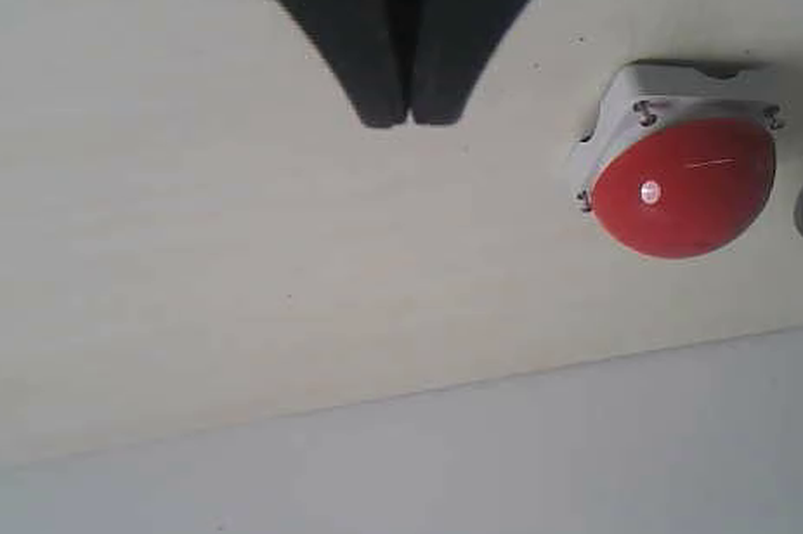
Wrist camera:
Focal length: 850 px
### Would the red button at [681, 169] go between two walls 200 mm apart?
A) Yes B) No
A

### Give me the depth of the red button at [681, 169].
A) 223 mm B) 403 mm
B

